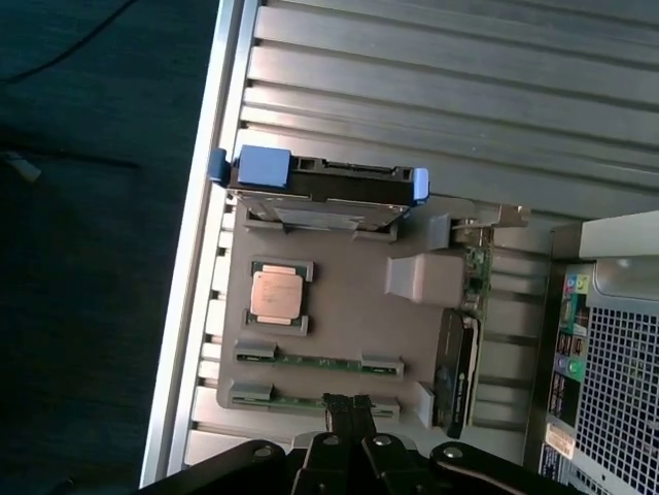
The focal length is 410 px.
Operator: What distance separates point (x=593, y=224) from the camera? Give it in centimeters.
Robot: 30.9 cm
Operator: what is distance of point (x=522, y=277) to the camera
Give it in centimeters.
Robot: 38.0 cm
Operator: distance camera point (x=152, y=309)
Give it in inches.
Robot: 47.3 in
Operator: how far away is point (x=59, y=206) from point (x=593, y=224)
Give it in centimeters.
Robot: 137.6 cm
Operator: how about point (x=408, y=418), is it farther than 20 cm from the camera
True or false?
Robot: true
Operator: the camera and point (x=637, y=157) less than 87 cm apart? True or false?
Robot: true
